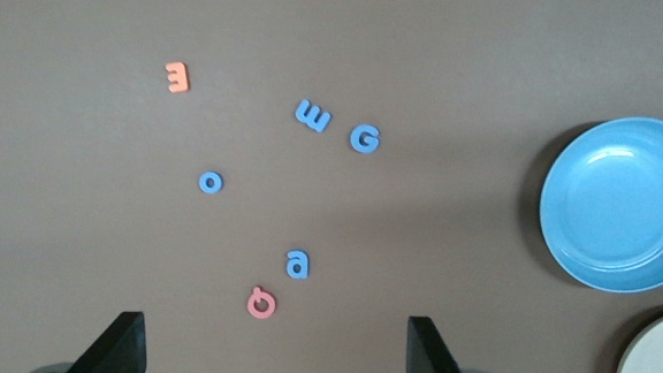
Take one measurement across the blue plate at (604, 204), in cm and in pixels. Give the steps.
True size ≈ 19.0 cm
Edges: (604, 123), (604, 289)
Size in the image = 289 − 123 = 166 px
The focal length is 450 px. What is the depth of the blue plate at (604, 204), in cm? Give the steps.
Depth = focal length × true size ÷ size in the image = 450 × 19.0 ÷ 166 = 51.5 cm
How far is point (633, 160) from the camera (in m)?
0.506
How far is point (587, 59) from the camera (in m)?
0.501
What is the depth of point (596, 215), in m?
0.512
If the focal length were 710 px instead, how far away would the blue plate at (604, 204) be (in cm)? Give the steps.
Depth = focal length × true size ÷ size in the image = 710 × 19.0 ÷ 166 = 81.3 cm
